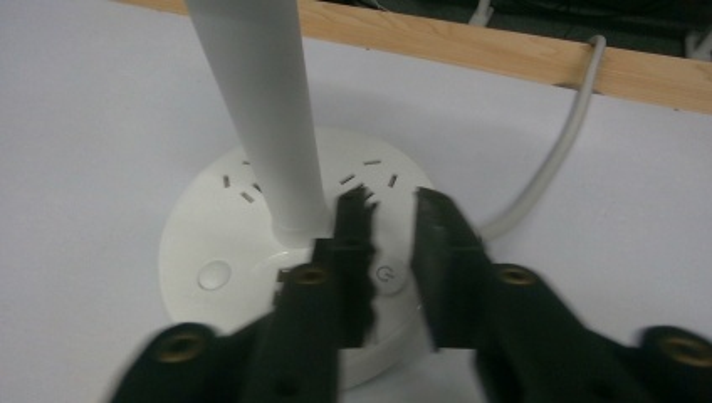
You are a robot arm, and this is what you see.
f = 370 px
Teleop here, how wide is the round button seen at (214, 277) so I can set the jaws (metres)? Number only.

0.01

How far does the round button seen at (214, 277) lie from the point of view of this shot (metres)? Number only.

0.13

